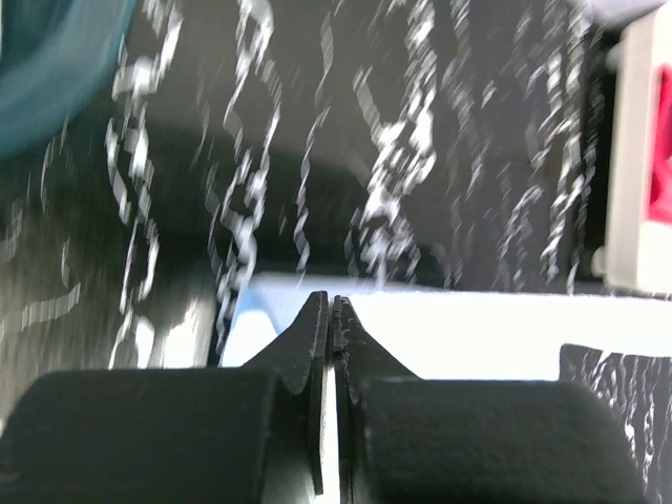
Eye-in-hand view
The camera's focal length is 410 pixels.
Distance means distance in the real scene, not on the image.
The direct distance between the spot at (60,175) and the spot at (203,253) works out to 7.7 cm.
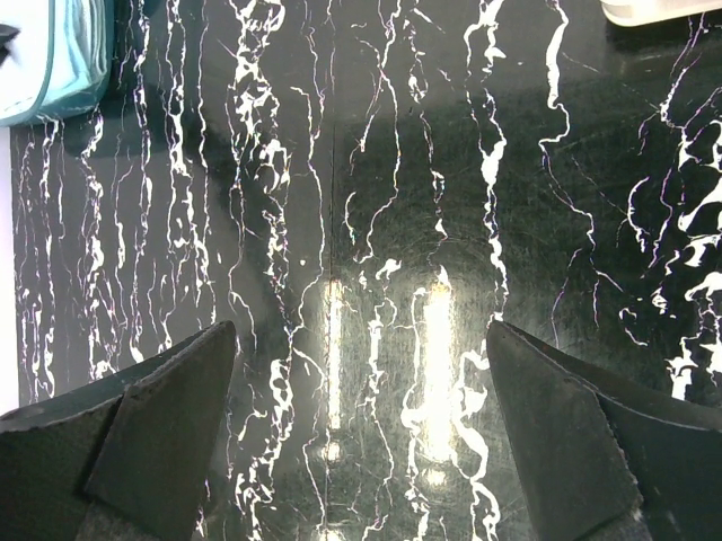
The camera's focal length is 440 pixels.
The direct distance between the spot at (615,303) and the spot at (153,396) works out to 24.5 cm.
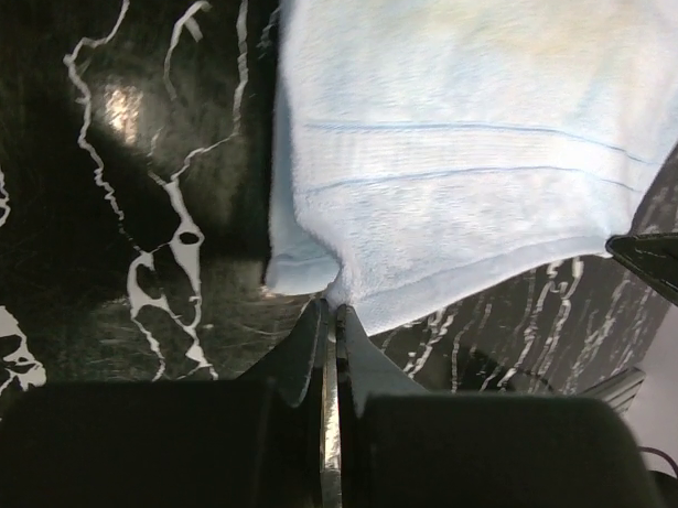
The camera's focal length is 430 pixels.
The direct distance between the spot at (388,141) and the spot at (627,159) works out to 23.0 cm.
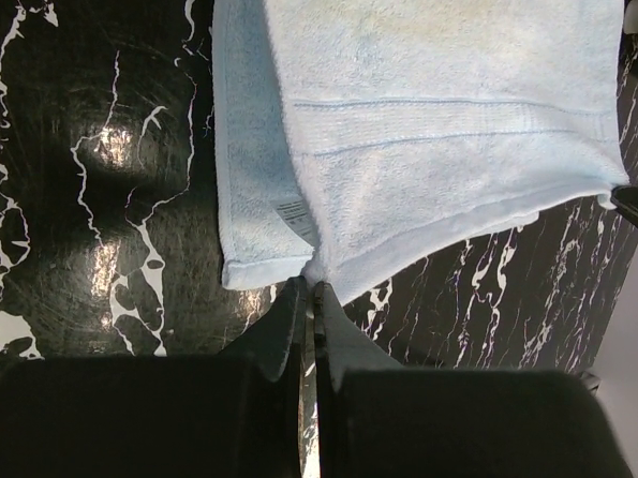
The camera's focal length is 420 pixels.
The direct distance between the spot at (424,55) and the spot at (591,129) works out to 18.0 cm.
